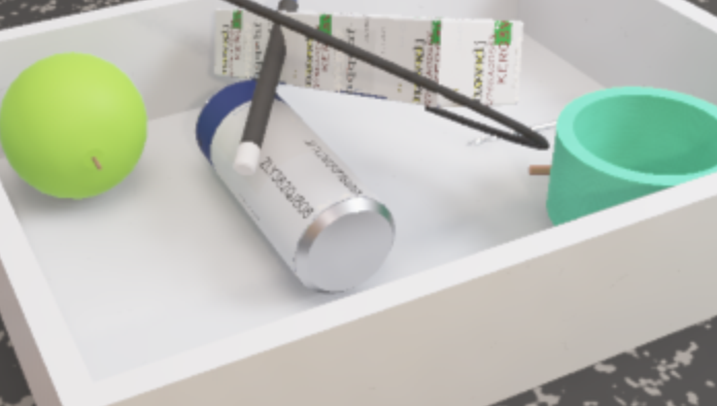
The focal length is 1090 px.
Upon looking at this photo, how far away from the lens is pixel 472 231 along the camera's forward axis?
1.852ft

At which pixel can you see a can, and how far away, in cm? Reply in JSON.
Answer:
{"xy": [299, 192], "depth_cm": 50.6}

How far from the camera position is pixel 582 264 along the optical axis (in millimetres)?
448

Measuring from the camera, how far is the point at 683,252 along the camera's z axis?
478 millimetres

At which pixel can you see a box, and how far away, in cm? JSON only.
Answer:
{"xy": [408, 42], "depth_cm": 48.2}

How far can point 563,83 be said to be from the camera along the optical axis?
693 mm

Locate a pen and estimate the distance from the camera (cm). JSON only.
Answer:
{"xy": [266, 87], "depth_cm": 54.4}

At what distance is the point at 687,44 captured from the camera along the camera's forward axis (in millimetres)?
614
